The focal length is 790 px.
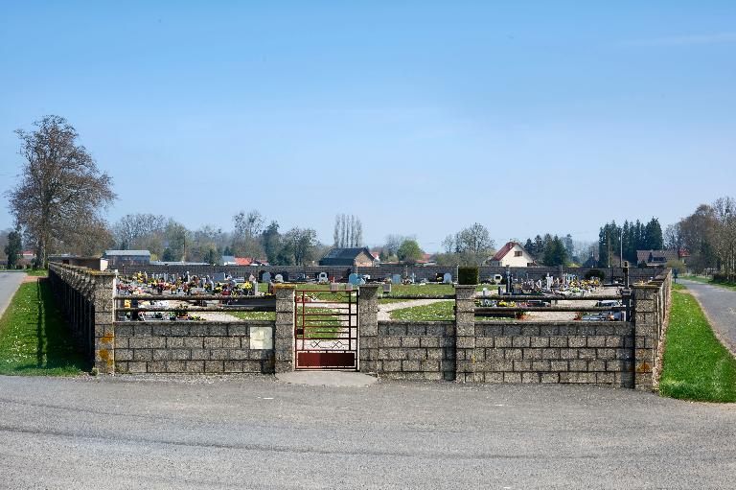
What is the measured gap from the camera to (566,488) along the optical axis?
7922mm

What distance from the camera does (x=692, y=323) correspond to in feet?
99.4

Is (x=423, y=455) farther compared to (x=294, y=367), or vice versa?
(x=294, y=367)

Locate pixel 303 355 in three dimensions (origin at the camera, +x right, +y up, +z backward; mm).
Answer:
(-1268, -2160, -15516)

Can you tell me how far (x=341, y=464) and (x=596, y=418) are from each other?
4.67m

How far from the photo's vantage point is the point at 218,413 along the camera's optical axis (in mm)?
11352

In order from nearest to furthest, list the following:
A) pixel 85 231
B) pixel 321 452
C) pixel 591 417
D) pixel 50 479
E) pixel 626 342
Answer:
pixel 50 479, pixel 321 452, pixel 591 417, pixel 626 342, pixel 85 231

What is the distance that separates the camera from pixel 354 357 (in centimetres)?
1538

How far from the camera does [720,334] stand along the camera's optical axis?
26828 mm

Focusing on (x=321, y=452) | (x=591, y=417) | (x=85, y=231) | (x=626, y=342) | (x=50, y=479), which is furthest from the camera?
(x=85, y=231)

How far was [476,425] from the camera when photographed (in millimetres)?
10961

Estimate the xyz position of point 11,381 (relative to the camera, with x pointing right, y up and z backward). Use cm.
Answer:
(-623, -237, -1381)

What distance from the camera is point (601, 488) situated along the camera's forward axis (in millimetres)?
7957

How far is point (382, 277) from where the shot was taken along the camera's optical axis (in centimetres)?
7562

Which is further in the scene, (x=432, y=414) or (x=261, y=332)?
(x=261, y=332)

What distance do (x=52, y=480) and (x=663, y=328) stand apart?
20.9m

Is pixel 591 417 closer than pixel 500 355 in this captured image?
Yes

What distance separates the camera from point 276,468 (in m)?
8.41

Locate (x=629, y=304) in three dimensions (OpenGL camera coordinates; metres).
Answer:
(4.93, -1.12, -14.95)

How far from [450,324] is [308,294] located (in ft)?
90.4

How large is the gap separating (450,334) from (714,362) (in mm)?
7362

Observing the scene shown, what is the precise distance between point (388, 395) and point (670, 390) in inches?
198

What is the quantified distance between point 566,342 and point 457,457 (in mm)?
6340
